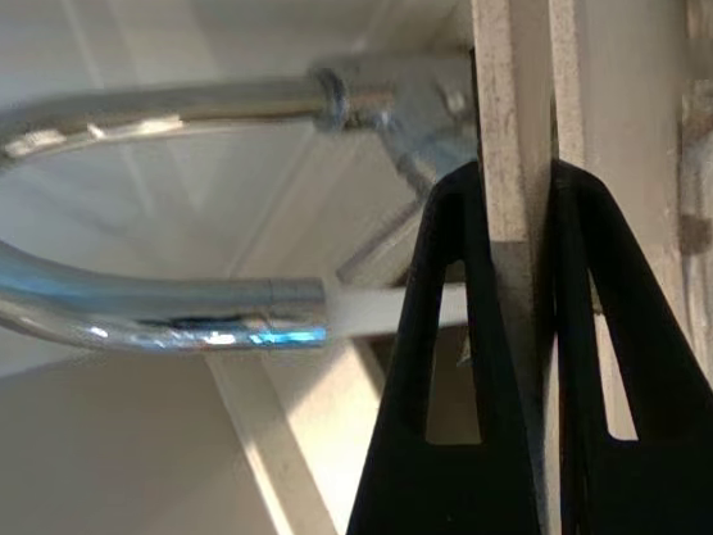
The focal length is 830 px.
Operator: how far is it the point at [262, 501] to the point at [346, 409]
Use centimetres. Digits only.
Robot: 15.8
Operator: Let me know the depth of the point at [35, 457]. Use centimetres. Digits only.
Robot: 80.8
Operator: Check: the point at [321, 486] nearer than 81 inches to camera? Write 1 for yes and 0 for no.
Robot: 1
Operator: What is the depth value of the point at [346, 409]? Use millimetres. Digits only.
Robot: 791
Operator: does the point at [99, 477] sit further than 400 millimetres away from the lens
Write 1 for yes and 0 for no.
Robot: 1
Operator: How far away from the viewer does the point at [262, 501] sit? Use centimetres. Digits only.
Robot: 87.4
